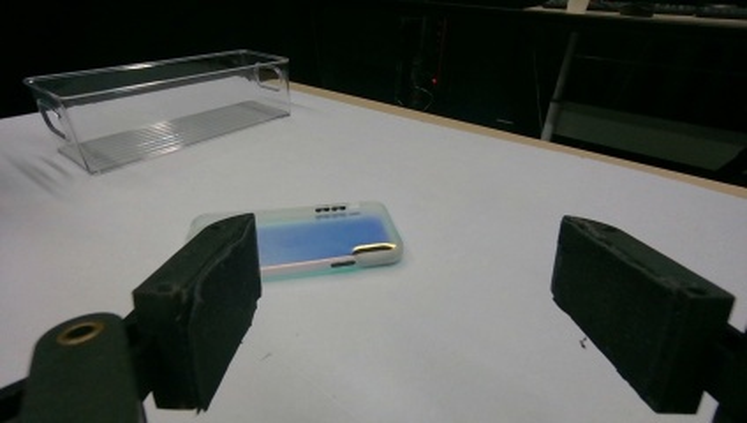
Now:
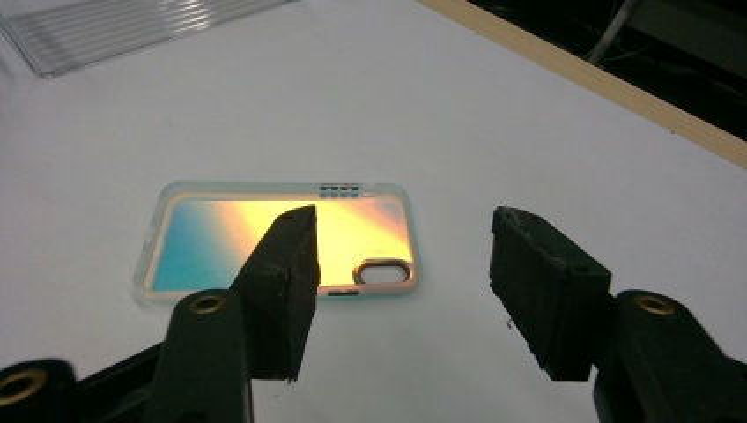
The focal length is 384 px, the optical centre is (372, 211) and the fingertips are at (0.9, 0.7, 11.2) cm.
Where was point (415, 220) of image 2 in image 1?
[395, 221]
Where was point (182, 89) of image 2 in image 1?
[200, 170]
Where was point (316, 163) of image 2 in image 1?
[311, 197]
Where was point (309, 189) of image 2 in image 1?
[307, 212]
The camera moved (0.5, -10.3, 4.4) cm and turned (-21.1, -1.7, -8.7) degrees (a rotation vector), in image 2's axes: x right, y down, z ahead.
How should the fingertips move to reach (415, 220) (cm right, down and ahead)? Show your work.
Same point in image 1: (395, 221)
Lens distortion: small
Corrected for the turn = (395, 221) rotated by (21.1, 1.7, 8.7) degrees = (418, 79)
Disparity in y = 79 − 220 = -141 px
Pixels from centre = 79 − 211 = -132 px
Depth = (focal length × move down − pixels from centre × move ahead) / disparity = (384 × (-10.3) − (-132) × 4.4) / (-141) = (-3955.2 − (-580.8)) / (-141) = -3374.4 / (-141) = 23.9 cm
Right of the camera = (x − centre x) × depth / focal length = (415 − 372) × 23.9 / 384 = 2.7 cm
Down from the camera = (y − centre y) × depth / focal length = (220 − 211) × 23.9 / 384 = 0.6 cm
Offset = (right, down, depth) − fingertips = (2.7, 0.6, 23.9) − (0.9, 0.7, 11.2) = (1.8, -0.1, 12.7) cm
Would closing now pinch that exact spot? no
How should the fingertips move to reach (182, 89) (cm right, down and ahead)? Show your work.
Same point in image 1: (200, 170)
Lens distortion: small
Corrected for the turn = (200, 170) rotated by (21.1, 1.7, 8.7) degrees = (213, -14)
Disparity in y = -14 − 89 = -103 px
Pixels from centre = -14 − 211 = -225 px
Depth = (focal length × move down − pixels from centre × move ahead) / disparity = (384 × (-10.3) − (-225) × 4.4) / (-103) = (-3955.2 − (-990)) / (-103) = -2965.2 / (-103) = 28.8 cm
Right of the camera ≈ -14.4 cm
Down from the camera ≈ -9.2 cm
Offset = (right, down, depth) − fingertips = (-14.4, -9.2, 28.8) − (0.9, 0.7, 11.2) = (-15.3, -9.9, 17.6) cm
Would closing now pinch that exact spot? no
